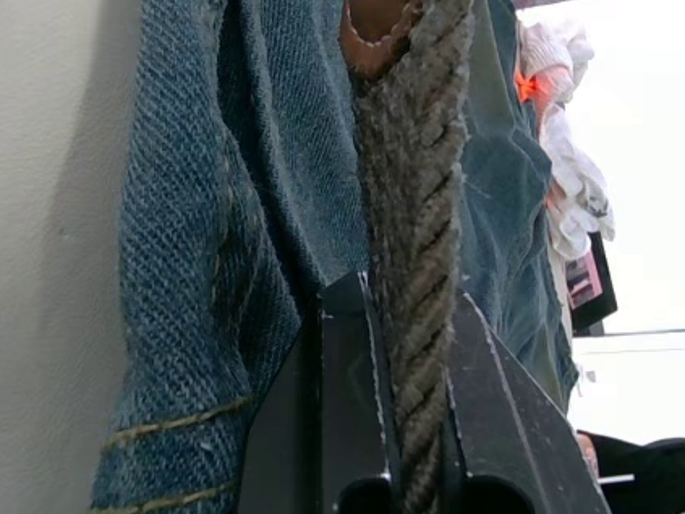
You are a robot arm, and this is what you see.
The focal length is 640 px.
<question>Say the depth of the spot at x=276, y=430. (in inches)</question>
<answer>2.5 in</answer>
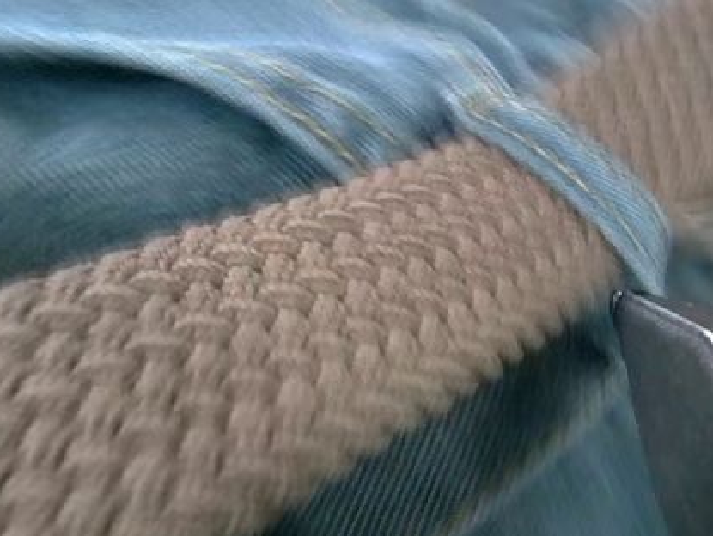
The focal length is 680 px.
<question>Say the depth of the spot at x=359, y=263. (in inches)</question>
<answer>3.2 in</answer>
